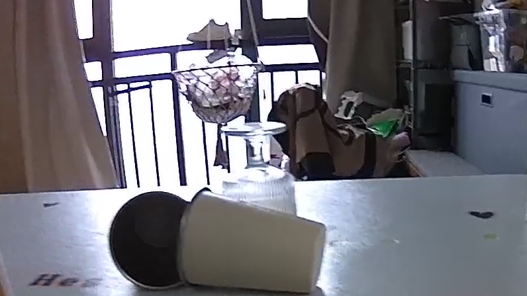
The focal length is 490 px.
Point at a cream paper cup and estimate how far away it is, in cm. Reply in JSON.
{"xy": [232, 245], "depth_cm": 35.8}
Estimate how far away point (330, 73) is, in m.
2.42
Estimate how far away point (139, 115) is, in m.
2.64
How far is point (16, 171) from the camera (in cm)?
251.7
